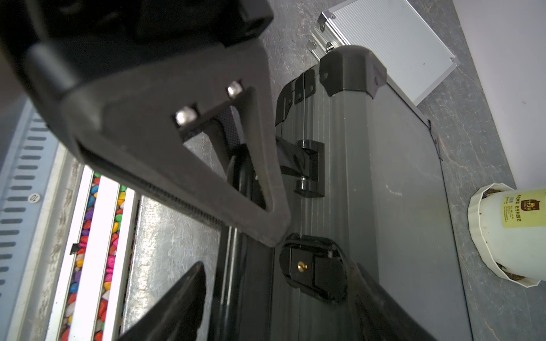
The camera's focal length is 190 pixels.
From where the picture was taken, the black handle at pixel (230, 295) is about 0.09 meters away.
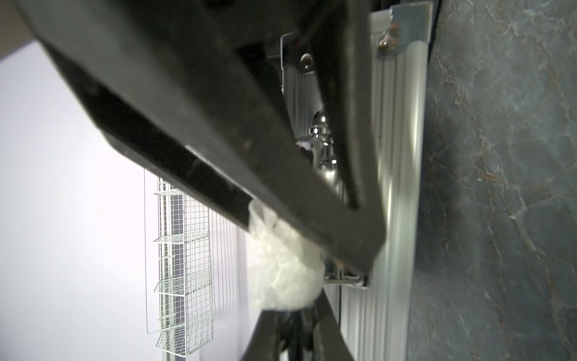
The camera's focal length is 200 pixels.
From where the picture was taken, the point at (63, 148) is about 0.55 meters away.
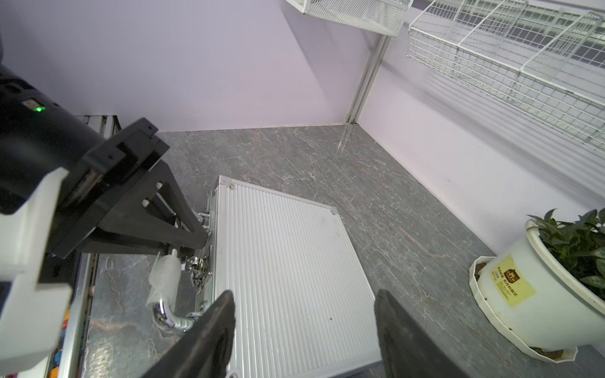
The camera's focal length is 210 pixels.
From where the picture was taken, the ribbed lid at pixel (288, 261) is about 0.30 meters away.
